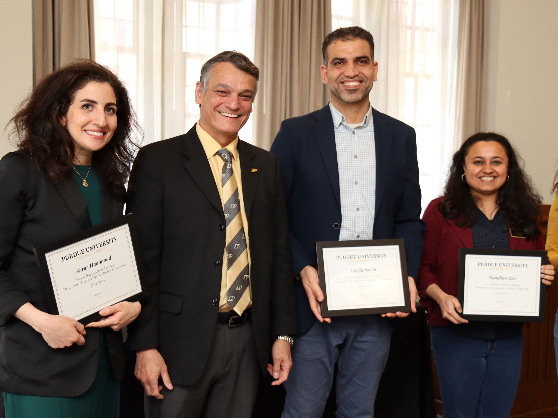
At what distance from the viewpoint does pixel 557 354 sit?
6.78 feet

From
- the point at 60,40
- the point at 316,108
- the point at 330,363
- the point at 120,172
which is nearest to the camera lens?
the point at 120,172

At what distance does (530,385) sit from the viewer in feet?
10.2

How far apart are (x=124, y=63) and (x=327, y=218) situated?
3.03 m

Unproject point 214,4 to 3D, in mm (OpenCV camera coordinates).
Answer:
(-542, -1742, 4557)

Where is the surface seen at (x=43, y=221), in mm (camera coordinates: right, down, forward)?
(-588, 32, 1367)

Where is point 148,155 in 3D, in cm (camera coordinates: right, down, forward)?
(-39, -16, 162)

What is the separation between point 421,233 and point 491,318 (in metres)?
0.40

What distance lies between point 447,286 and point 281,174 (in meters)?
0.81

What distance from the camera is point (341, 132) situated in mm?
1984

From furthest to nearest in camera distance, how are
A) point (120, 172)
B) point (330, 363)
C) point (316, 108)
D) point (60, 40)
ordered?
point (316, 108)
point (60, 40)
point (330, 363)
point (120, 172)

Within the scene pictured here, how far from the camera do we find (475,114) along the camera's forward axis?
5.31m

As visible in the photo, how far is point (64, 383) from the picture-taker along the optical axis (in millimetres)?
1366

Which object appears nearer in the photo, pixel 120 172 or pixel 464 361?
pixel 120 172

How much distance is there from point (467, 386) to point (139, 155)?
145cm

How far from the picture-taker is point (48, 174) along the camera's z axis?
1385 mm

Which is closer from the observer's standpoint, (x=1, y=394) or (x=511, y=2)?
(x=1, y=394)

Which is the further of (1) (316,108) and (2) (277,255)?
(1) (316,108)

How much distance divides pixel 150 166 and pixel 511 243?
139 centimetres

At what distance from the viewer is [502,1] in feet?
17.0

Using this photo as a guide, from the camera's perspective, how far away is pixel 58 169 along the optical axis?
1385mm

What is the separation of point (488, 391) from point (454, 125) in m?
3.86

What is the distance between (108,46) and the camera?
13.9 ft
